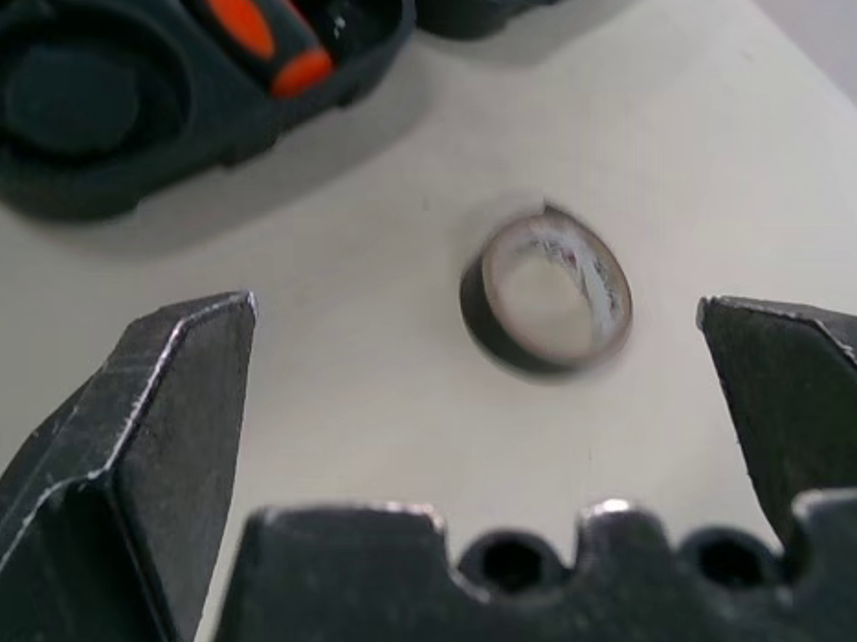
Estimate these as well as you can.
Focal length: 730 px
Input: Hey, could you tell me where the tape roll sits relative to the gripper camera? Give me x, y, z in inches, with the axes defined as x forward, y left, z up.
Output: 9.3, -1.6, 0.8
